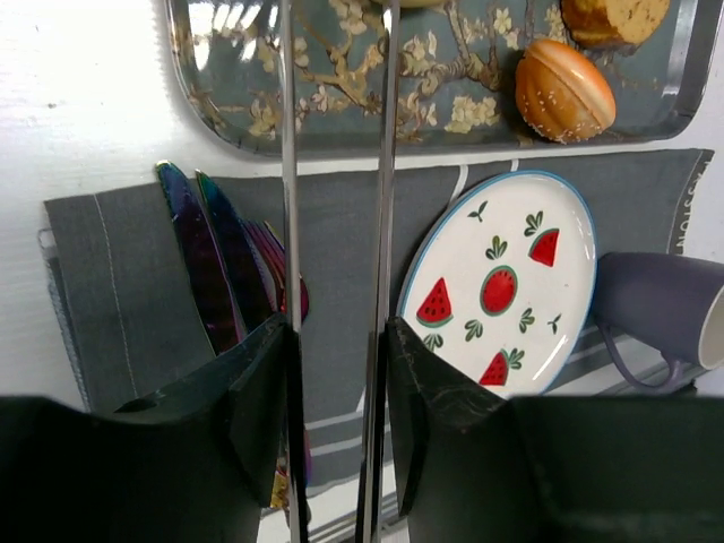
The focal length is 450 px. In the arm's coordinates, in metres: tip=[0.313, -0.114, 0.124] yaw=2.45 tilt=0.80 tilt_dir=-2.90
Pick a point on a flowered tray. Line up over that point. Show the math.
Flowered tray: at (464, 45)
Spot straight below the gripper: (242, 263)
Offset right in the picture ≈ 0.143 m
Offset up in the picture ≈ 0.120 m
Picture right, in the arm's axes = (cos(yaw), sin(yaw)) = (cos(2.45), sin(2.45)) = (-0.770, 0.638)
Picture up, in the arm's axes = (-sin(yaw), cos(yaw)) = (-0.638, -0.770)
Move = offset right · picture right + offset up · picture up = 0.143 · (-0.770, 0.638) + 0.120 · (-0.638, -0.770) = (-0.187, -0.001) m
Target = tip + move = (0.313, -0.114) + (-0.187, -0.001) = (0.126, -0.115) m
Distance to move = √((-0.187)² + (-0.001)²) = 0.187 m
Already lined up (within 0.02 m)? 0.187 ≥ 0.02, so no
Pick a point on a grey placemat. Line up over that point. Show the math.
Grey placemat: at (137, 330)
Spot straight below the gripper: (242, 263)
Offset right in the picture ≈ -0.054 m
Offset up in the picture ≈ -0.027 m
Picture right, in the arm's axes = (cos(yaw), sin(yaw)) = (cos(2.45), sin(2.45)) = (-0.770, 0.638)
Picture up, in the arm's axes = (-sin(yaw), cos(yaw)) = (-0.638, -0.770)
Move = offset right · picture right + offset up · picture up = -0.054 · (-0.770, 0.638) + (-0.027) · (-0.638, -0.770) = (0.059, -0.014) m
Target = tip + move = (0.313, -0.114) + (0.059, -0.014) = (0.372, -0.128) m
Distance to move = √(0.059² + (-0.014)²) = 0.061 m
Already lined up (within 0.02 m)? 0.061 ≥ 0.02, so no
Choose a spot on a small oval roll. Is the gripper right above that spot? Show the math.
Small oval roll: at (563, 96)
Spot straight below the gripper: (242, 263)
Offset right in the picture ≈ 0.187 m
Offset up in the picture ≈ 0.089 m
Picture right, in the arm's axes = (cos(yaw), sin(yaw)) = (cos(2.45), sin(2.45)) = (-0.770, 0.638)
Picture up, in the arm's axes = (-sin(yaw), cos(yaw)) = (-0.638, -0.770)
Move = offset right · picture right + offset up · picture up = 0.187 · (-0.770, 0.638) + 0.089 · (-0.638, -0.770) = (-0.201, 0.051) m
Target = tip + move = (0.313, -0.114) + (-0.201, 0.051) = (0.112, -0.063) m
Distance to move = √((-0.201)² + 0.051²) = 0.207 m
Lined up (within 0.02 m)? 0.207 ≥ 0.02, so no
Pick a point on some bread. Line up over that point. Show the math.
Bread: at (600, 23)
Spot straight below the gripper: (242, 263)
Offset right in the picture ≈ 0.241 m
Offset up in the picture ≈ 0.140 m
Picture right, in the arm's axes = (cos(yaw), sin(yaw)) = (cos(2.45), sin(2.45)) = (-0.770, 0.638)
Picture up, in the arm's axes = (-sin(yaw), cos(yaw)) = (-0.638, -0.770)
Move = offset right · picture right + offset up · picture up = 0.241 · (-0.770, 0.638) + 0.140 · (-0.638, -0.770) = (-0.275, 0.046) m
Target = tip + move = (0.313, -0.114) + (-0.275, 0.046) = (0.038, -0.068) m
Distance to move = √((-0.275)² + 0.046²) = 0.279 m
Already lined up (within 0.02 m)? 0.279 ≥ 0.02, so no
